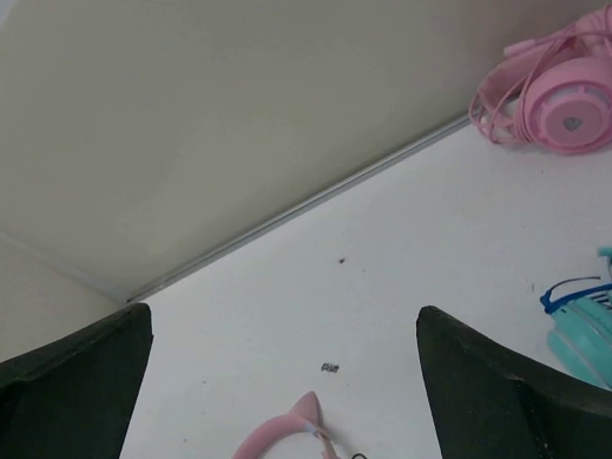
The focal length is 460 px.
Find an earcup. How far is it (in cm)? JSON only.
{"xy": [579, 102], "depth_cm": 47.6}
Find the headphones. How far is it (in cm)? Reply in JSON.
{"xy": [577, 78], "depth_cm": 47.2}
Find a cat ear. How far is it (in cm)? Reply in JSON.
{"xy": [307, 408], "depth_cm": 58.9}
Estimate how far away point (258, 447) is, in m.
0.60
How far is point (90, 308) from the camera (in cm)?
106.8
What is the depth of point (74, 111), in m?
0.72
